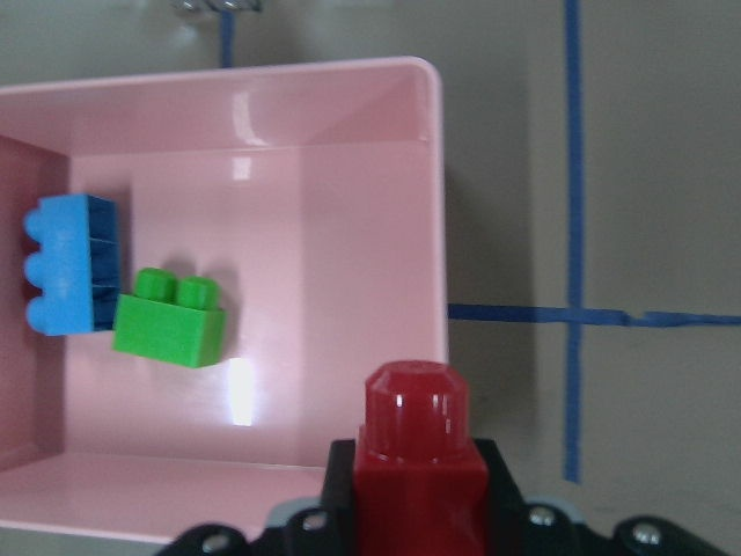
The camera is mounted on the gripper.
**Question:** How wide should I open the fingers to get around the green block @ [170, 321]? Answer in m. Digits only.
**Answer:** 0.068

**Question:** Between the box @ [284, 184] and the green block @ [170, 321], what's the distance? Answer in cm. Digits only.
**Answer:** 11.9

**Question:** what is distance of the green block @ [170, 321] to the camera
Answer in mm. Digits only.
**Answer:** 346

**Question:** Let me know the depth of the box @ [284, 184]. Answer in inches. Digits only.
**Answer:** 14.8

